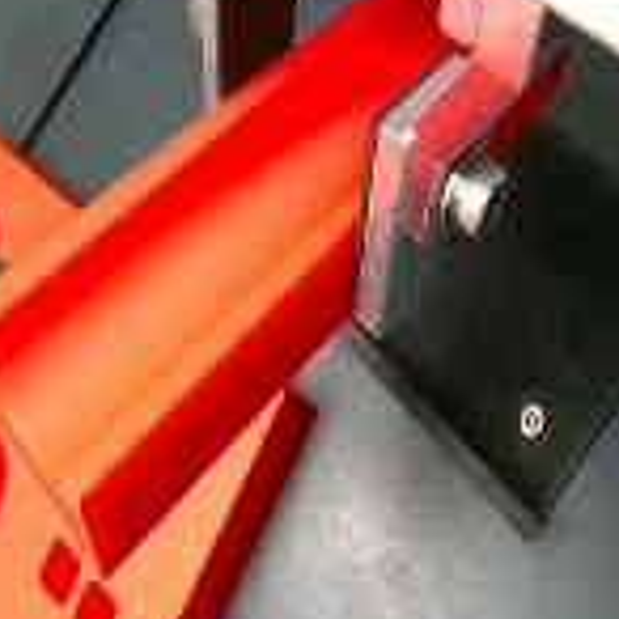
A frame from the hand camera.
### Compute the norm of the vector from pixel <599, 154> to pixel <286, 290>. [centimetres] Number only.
22.9

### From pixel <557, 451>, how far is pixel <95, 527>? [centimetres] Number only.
22.5

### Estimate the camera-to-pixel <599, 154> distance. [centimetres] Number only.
31.0

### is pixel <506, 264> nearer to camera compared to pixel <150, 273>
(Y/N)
N

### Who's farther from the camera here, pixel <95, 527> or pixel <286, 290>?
pixel <286, 290>

